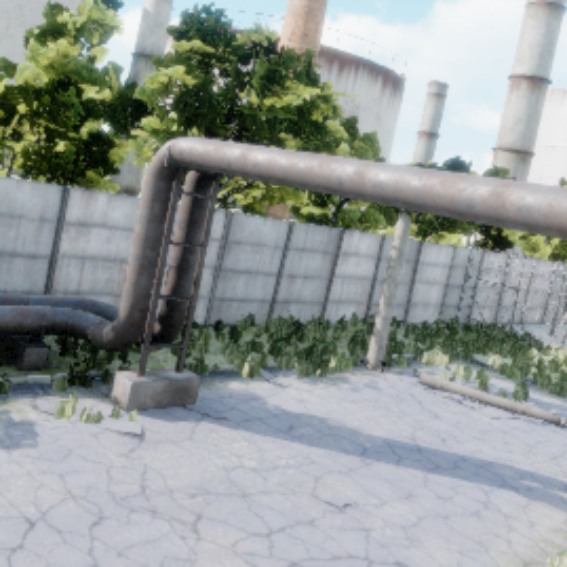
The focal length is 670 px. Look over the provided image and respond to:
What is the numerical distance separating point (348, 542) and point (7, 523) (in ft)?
15.5

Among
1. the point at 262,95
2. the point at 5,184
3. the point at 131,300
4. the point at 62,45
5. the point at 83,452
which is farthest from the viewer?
the point at 62,45

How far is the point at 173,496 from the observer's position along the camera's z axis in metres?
10.2

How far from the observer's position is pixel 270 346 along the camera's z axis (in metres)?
19.7

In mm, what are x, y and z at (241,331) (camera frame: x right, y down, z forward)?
(-1376, 1367, 20605)

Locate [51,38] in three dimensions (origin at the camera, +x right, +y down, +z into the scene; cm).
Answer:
(-852, -896, 2308)

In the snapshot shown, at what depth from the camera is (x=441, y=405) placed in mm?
18705

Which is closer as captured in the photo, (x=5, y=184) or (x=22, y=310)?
(x=22, y=310)

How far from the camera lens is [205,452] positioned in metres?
12.1

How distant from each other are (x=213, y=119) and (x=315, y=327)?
804 centimetres

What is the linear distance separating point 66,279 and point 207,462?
26.0ft

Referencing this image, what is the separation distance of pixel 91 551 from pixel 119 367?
6266mm

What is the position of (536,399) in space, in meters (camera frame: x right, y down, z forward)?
(7.52, 3.36, 21.94)

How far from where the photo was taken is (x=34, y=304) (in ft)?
48.2

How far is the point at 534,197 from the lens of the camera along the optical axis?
26.5 feet

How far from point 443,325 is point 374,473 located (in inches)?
663

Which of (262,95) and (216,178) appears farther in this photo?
(262,95)

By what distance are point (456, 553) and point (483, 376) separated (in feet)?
39.7

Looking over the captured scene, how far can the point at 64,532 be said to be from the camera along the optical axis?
861 cm

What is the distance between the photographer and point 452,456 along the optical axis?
14.9 m

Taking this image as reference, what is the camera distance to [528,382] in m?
24.2

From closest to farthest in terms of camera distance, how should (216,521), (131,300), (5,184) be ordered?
(216,521)
(131,300)
(5,184)

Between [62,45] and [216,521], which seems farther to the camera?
[62,45]
